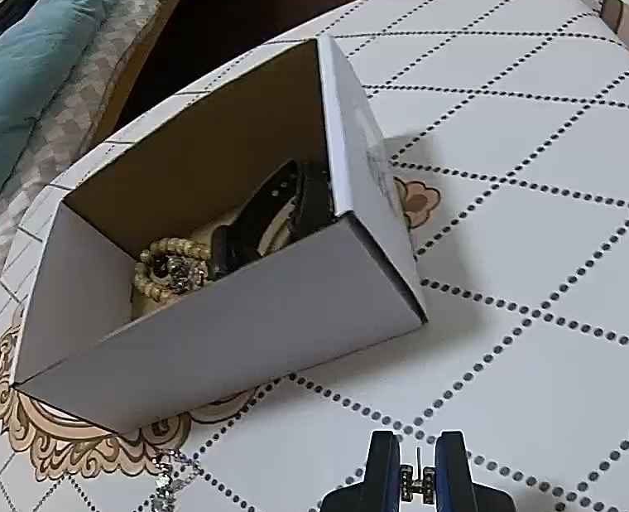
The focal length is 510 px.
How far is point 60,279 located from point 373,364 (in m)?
0.176

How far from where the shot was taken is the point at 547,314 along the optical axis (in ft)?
0.560

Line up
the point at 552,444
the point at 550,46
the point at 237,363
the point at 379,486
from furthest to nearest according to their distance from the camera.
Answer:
the point at 550,46 → the point at 237,363 → the point at 552,444 → the point at 379,486

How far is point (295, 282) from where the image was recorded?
165 mm

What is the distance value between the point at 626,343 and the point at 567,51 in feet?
0.567

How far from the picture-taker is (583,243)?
17.7 centimetres

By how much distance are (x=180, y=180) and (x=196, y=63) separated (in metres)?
1.584

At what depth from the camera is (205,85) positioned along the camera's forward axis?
42.7 cm

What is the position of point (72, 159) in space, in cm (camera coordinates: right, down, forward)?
(-34.8, -14.2, 66.1)

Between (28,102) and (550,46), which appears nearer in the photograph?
(550,46)

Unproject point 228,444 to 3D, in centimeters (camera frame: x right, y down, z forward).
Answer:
(-4.0, 8.1, 21.2)

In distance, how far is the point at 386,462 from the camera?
0.101 m

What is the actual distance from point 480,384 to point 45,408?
286 mm

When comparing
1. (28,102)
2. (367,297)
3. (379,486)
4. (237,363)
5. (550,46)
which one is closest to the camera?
(379,486)

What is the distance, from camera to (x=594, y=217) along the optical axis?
0.593 feet

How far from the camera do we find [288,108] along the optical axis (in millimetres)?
248

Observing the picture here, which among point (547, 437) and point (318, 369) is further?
point (318, 369)

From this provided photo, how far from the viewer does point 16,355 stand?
210 millimetres

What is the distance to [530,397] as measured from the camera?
158 millimetres

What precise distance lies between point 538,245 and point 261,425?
137 mm

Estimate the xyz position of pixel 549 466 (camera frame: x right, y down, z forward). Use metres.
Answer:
(0.074, 0.067, 0.142)

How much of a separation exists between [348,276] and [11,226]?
21.73 inches
